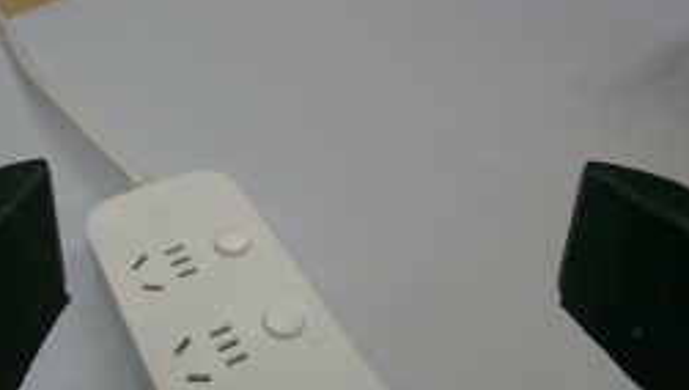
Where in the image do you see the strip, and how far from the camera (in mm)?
(278,374), 198 mm

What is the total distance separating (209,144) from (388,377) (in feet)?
0.54

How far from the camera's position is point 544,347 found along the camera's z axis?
25.6 centimetres

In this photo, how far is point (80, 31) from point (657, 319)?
419mm

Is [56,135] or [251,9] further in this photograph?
[251,9]

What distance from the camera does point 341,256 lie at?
0.919 feet

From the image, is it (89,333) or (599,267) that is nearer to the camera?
(599,267)

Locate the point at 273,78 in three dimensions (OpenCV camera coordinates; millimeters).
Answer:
(-47, -75, 384)

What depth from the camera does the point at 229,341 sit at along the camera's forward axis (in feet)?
0.67

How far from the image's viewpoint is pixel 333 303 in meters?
0.26

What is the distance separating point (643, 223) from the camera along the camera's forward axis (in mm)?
85

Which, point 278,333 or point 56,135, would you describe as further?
point 56,135

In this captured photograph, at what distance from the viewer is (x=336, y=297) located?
26.2 centimetres

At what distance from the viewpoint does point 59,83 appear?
36.0 centimetres

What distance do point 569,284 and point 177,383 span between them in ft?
0.45

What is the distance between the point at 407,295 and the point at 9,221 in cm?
20.8

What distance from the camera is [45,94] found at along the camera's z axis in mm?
335

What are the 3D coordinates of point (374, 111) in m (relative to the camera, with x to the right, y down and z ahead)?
(0.017, -0.050, 0.367)
